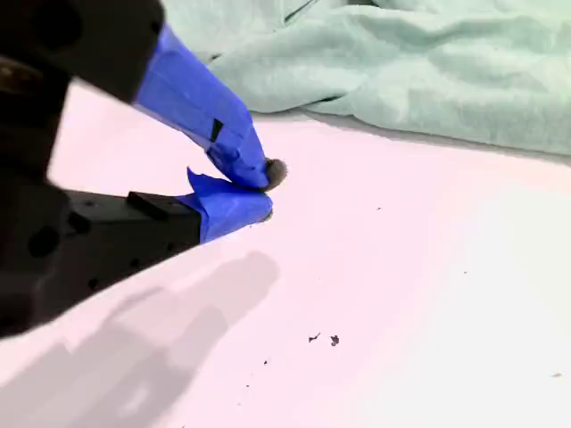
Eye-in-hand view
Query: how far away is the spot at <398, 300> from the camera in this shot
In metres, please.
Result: Around 0.156 m.
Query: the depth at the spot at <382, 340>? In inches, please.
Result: Somewhere near 5.8 in.
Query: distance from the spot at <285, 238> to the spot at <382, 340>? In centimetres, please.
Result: The distance is about 6.3 cm.
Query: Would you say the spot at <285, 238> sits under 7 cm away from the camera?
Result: No.
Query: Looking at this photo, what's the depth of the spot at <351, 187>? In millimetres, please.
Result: 191 mm, roughly.
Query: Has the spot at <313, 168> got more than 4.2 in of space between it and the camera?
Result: Yes.
